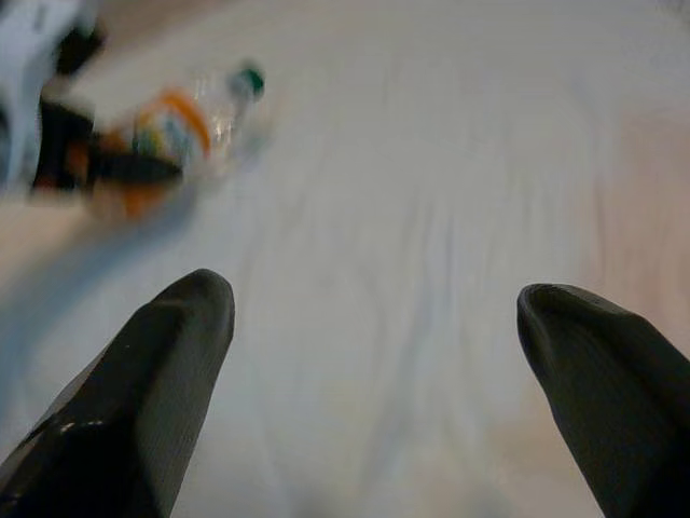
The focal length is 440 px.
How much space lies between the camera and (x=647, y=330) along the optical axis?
0.07 metres

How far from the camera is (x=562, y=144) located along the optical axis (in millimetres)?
365

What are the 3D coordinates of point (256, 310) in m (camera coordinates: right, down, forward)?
(-0.057, 0.035, 0.279)

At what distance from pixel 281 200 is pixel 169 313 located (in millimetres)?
281

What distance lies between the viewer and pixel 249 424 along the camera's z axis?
237 mm

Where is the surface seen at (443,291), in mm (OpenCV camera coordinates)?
(62, 23, 276)

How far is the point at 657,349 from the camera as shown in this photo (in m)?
0.07

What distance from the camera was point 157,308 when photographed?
0.08 metres

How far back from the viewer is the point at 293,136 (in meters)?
0.41

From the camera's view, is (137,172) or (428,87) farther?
(428,87)

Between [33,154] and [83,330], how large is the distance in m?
0.11

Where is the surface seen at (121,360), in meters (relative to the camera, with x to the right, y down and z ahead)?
(-0.033, 0.015, 0.063)

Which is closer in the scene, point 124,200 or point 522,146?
point 124,200

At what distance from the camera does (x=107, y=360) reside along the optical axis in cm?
6.4

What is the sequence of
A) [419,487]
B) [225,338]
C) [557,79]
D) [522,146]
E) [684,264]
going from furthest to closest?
[557,79] > [522,146] > [684,264] > [419,487] > [225,338]

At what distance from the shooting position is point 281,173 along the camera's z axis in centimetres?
37.2

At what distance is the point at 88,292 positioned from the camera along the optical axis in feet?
0.98

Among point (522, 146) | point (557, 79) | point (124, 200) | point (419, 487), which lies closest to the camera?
point (419, 487)

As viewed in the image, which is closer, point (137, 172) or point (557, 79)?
point (137, 172)

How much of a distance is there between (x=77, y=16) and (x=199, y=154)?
0.455ft

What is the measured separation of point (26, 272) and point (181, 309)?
310mm

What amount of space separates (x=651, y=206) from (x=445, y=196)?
5.62 inches

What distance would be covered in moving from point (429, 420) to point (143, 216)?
263 millimetres
